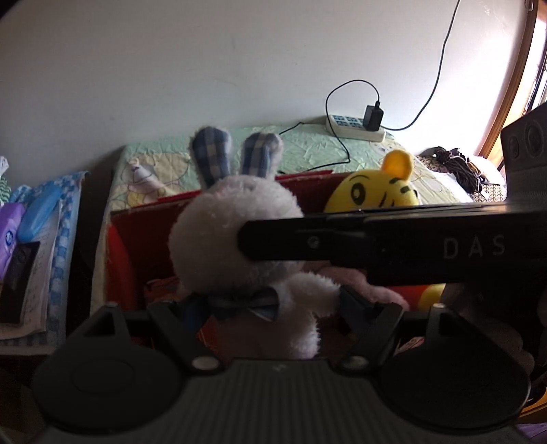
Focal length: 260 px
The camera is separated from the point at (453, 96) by 78 cm.
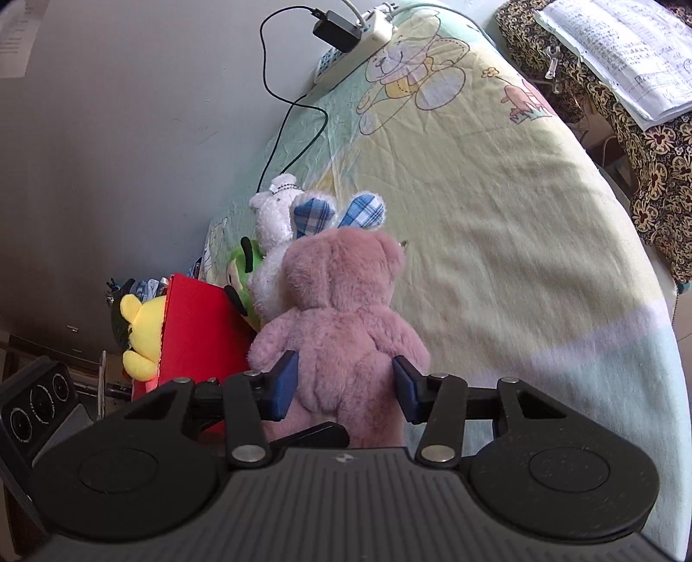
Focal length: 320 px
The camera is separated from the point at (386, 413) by 12 cm.
